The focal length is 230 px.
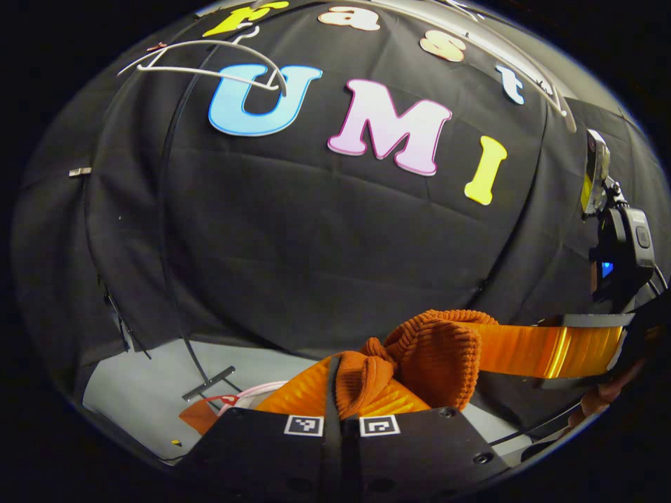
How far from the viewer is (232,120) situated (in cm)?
46.7

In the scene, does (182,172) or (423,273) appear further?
(423,273)

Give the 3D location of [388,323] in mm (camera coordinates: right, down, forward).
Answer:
(212, 325, 833)

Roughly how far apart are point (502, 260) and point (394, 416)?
992 millimetres

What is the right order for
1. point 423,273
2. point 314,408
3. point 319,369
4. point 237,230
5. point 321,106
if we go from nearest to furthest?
point 314,408 < point 319,369 < point 321,106 < point 237,230 < point 423,273

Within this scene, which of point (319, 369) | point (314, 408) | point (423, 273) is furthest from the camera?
point (423, 273)

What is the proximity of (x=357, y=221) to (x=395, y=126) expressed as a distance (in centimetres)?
34.5

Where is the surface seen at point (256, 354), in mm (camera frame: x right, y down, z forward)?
(-391, 571, 943)

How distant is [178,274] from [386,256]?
761mm

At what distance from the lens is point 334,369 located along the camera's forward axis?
0.108 meters

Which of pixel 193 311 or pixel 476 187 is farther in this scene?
pixel 193 311

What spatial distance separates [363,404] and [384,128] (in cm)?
67.8

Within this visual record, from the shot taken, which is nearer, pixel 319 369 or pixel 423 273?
pixel 319 369

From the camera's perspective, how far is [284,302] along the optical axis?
75.6 centimetres

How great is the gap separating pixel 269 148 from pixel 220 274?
0.479 metres

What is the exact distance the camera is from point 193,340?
90.5 centimetres

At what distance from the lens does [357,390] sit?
8.7cm

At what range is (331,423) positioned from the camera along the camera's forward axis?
0.064 m

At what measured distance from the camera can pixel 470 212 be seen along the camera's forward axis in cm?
66.0

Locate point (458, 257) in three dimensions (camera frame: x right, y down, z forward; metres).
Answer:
(0.451, 0.023, 0.730)

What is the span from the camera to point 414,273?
2.420ft

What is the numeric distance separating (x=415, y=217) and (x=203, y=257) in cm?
69.8

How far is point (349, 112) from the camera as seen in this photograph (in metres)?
0.517
